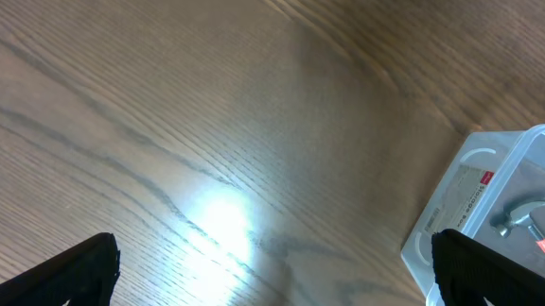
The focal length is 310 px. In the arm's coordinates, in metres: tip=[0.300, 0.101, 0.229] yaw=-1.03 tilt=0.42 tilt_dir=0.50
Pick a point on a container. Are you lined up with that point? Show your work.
Container: pixel (512, 167)
Going straight down, the gripper lands at: (280, 158)
Gap right in the image ≈ 0.182 m
Gap up in the image ≈ 0.006 m (as if seen from straight overhead; perspective puts the point's pixel below the landing spot)
Image right, in the arm's axes = (cos(yaw), sin(yaw)) = (cos(-1.03), sin(-1.03)) = (0.515, -0.857)
Image up, in the arm's axes = (-sin(yaw), cos(yaw)) = (0.857, 0.515)
Move = gap right × image right + gap up × image up = 0.182 × (0.515, -0.857) + 0.006 × (0.857, 0.515) = (0.099, -0.153) m
Target = tip + move = (0.300, 0.101) + (0.099, -0.153) = (0.399, -0.052) m
Distance to move = √(0.099² + (-0.153)²) = 0.182 m
Lined up (within 0.02 m)? 0.182 ≥ 0.02, so no
